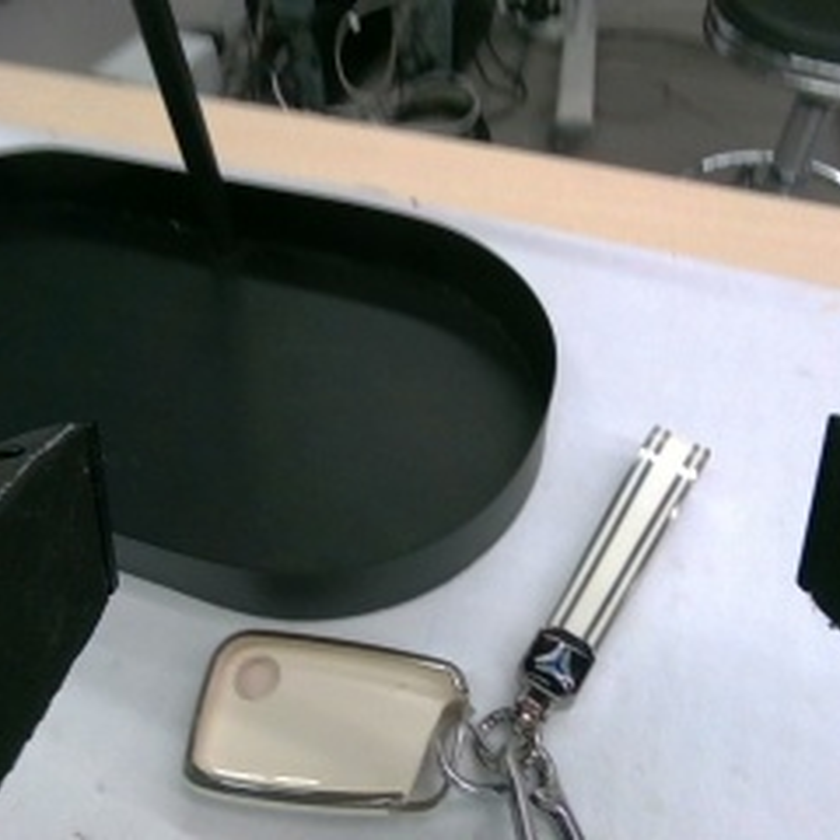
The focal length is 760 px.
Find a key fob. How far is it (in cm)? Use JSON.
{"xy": [327, 715], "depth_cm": 18.8}
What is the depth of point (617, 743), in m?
0.193
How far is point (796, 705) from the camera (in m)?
0.196
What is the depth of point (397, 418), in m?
0.263
